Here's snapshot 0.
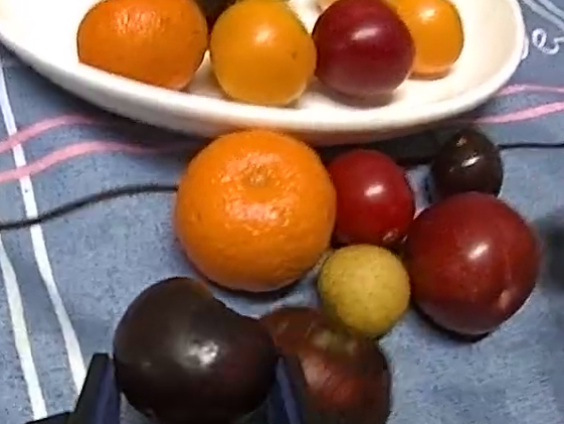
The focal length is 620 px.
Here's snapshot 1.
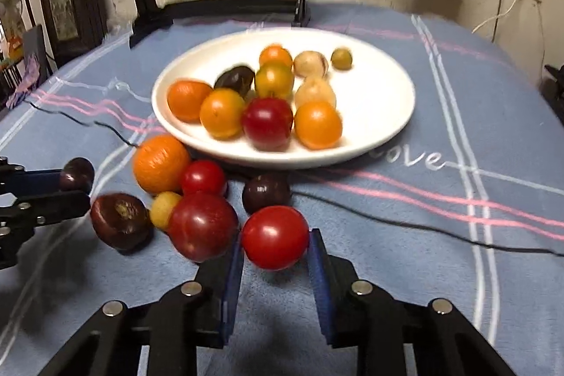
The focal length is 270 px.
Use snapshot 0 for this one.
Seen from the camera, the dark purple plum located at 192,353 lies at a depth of 0.109 meters.
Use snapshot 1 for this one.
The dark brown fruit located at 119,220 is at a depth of 0.147 meters.
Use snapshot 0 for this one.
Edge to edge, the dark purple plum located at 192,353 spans 0.031 meters.
